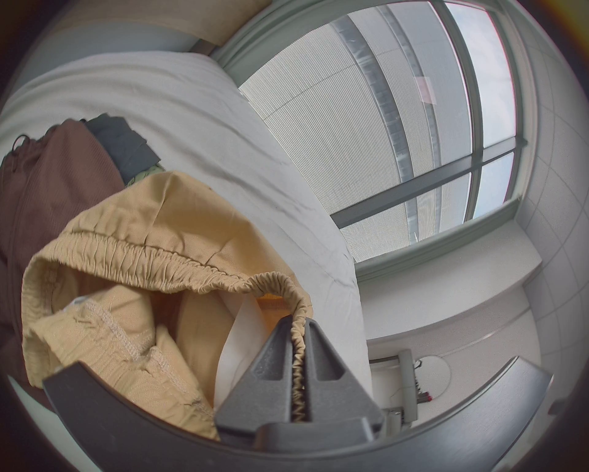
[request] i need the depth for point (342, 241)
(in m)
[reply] 1.39 meters
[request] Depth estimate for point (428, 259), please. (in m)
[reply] 1.66 meters
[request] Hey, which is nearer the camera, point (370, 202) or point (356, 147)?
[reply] point (356, 147)
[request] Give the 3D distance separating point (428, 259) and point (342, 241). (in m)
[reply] 1.36 meters
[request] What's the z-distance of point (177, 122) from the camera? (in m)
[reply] 0.27 meters
